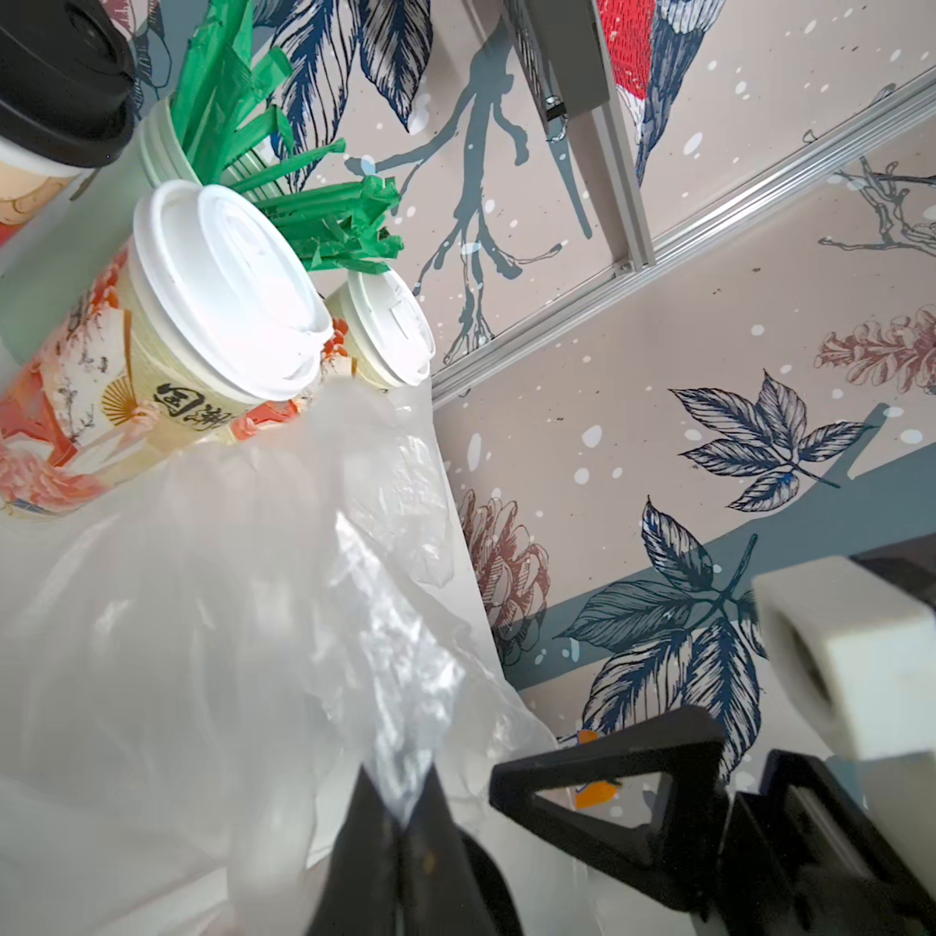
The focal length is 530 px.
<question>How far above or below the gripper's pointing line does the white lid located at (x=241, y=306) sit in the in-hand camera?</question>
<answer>Up: 4.9 centimetres.</answer>
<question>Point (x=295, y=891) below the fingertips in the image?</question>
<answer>Yes.</answer>
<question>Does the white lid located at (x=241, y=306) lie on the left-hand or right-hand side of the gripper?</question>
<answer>Left.</answer>
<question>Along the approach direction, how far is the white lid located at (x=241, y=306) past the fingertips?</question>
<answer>12.4 centimetres.</answer>
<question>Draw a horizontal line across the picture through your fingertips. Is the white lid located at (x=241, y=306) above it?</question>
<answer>Yes.</answer>
